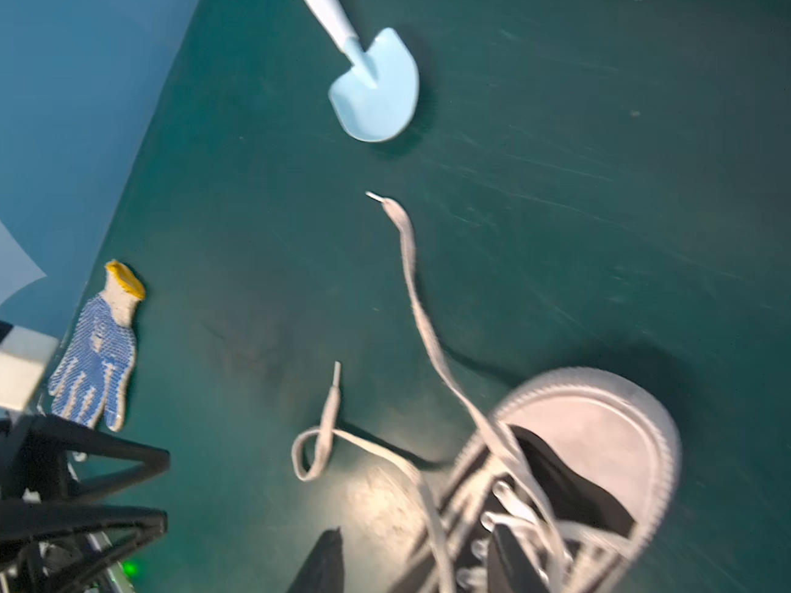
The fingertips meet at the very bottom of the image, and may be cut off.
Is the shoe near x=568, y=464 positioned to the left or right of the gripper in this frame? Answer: right
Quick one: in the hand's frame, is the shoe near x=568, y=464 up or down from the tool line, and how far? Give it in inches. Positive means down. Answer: 2.8
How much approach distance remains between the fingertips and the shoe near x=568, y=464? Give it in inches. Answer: 3.6
